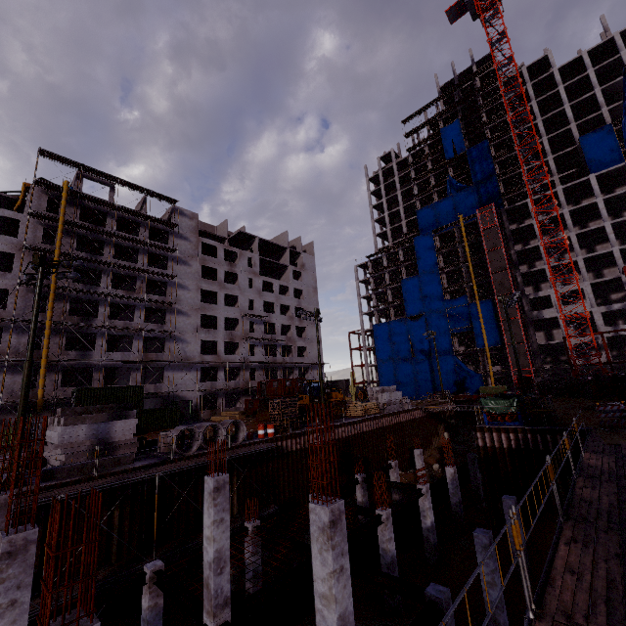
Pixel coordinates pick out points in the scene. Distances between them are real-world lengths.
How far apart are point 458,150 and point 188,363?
215 ft

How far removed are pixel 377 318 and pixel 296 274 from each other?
2038 centimetres

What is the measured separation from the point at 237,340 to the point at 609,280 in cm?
5668

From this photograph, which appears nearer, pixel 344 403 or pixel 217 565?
pixel 217 565

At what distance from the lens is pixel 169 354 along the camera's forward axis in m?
42.8

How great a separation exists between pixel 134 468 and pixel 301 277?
5291 cm

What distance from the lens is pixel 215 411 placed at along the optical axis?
151 ft

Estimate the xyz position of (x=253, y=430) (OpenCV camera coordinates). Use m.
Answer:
(-5.38, 10.71, 28.45)

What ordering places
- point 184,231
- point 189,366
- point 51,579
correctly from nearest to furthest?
point 51,579, point 189,366, point 184,231

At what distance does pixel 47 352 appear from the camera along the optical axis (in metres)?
31.7

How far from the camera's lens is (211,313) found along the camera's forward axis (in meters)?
49.1

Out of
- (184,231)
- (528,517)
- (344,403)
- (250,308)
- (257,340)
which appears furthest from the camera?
(250,308)

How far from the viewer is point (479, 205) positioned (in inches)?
2366

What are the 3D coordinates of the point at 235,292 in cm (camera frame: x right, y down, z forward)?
(-1321, -341, 5319)

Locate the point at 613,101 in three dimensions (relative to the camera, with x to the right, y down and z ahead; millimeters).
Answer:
(50900, -35837, 52969)

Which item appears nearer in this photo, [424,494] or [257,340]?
[424,494]

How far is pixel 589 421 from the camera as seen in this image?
66.8ft

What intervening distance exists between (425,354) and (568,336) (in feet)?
74.7

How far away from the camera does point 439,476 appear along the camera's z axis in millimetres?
34625

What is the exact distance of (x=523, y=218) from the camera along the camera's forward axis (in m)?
56.5

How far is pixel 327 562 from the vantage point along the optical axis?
6938mm

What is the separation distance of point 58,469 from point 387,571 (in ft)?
57.4

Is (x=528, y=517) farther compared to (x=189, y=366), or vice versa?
(x=189, y=366)
